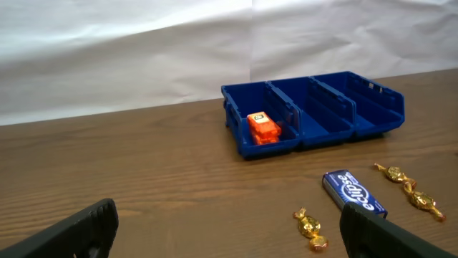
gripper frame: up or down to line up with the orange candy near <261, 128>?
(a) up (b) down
(b)
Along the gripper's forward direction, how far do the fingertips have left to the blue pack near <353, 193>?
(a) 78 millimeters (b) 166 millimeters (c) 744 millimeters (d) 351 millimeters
(b)
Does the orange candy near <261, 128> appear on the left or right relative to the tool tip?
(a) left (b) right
(b)
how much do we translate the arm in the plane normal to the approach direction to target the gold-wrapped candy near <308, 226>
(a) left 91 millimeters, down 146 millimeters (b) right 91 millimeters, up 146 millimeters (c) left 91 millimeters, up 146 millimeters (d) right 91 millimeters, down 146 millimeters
(d)
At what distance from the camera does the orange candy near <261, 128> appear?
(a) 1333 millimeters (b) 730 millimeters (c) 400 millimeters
(c)
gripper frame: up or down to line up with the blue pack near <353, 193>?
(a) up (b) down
(b)
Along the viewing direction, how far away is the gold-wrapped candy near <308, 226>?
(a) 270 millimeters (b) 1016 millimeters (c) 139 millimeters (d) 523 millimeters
(a)
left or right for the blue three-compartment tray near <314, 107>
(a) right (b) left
(a)
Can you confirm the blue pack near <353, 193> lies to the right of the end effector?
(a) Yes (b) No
(a)
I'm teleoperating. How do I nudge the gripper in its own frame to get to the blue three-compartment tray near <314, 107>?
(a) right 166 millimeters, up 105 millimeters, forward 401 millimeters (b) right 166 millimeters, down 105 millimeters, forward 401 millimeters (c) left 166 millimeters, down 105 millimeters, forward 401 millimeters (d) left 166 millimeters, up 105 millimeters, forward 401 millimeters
(b)
